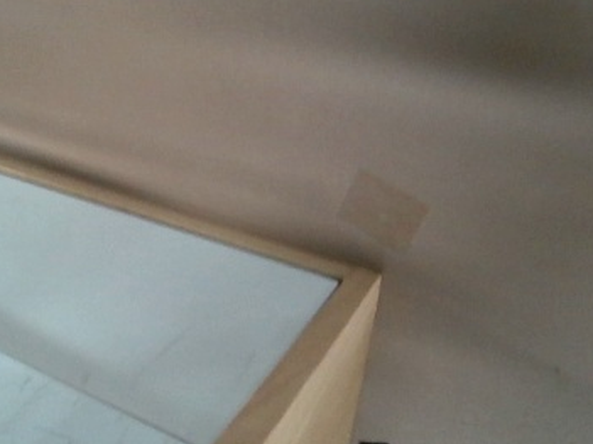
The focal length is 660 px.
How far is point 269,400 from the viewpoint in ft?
0.612

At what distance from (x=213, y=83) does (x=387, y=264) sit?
97 mm

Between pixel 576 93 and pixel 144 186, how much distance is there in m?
0.173

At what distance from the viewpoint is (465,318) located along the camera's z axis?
25.1cm

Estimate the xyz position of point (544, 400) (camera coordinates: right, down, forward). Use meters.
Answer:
(0.090, 0.066, 0.252)

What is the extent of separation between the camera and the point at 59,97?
0.941ft

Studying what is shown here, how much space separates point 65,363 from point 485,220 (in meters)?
0.147

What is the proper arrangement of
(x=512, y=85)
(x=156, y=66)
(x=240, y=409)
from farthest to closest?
(x=156, y=66)
(x=512, y=85)
(x=240, y=409)

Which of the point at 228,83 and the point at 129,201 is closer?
the point at 228,83

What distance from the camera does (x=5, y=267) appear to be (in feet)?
0.756

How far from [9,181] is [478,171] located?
0.205m

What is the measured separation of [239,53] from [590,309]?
0.151 meters

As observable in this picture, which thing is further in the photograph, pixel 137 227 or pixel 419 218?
pixel 137 227

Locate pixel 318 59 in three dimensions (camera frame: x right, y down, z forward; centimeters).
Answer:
(0.7, -5.7, 23.3)

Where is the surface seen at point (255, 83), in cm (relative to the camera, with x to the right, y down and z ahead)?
(-1.6, -5.2, 24.6)

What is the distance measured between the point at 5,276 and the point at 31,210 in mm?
52

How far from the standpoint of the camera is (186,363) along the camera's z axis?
197 mm

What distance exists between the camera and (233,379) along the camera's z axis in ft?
0.635

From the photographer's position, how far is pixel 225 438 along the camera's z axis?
0.172 meters

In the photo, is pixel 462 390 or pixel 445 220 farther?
pixel 462 390

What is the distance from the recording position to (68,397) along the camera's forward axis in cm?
17.6

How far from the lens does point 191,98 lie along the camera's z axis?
26.0cm

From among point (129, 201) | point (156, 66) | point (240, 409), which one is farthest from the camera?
point (129, 201)
